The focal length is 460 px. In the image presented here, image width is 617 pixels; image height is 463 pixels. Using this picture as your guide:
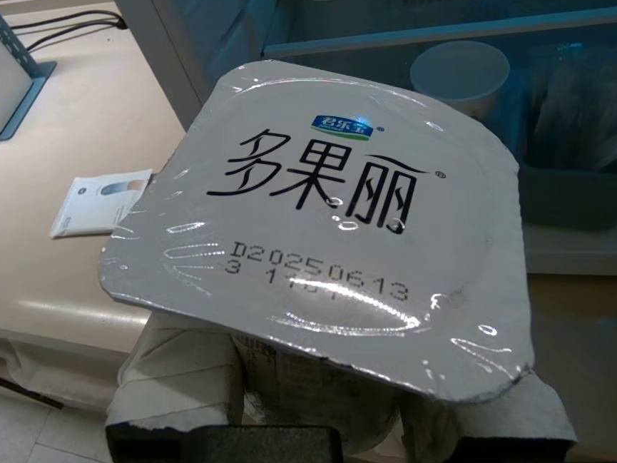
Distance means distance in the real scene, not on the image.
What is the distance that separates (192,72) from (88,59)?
65.7 centimetres

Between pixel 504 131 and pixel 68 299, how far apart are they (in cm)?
48.4

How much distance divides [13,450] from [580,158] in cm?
167.9

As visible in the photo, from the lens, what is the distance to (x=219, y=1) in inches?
11.40

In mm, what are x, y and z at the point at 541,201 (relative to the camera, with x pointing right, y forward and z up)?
(175, 366, 23)

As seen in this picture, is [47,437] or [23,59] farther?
[47,437]

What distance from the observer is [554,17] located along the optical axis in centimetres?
31.2

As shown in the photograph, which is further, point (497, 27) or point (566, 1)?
point (566, 1)

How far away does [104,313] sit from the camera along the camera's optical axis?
1.621ft

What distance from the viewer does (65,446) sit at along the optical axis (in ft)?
4.40

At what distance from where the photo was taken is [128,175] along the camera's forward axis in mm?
602

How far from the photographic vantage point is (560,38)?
1.090 ft

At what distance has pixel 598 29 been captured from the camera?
1.057 ft

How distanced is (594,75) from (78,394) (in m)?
1.08

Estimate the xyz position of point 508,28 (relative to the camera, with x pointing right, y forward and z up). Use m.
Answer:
(0.132, 0.320, 0.135)

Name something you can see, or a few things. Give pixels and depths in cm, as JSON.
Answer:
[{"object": "paper cup", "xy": [459, 73], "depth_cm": 38.8}, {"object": "dark bin", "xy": [590, 180], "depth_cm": 33.1}]

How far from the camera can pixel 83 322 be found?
0.49 meters
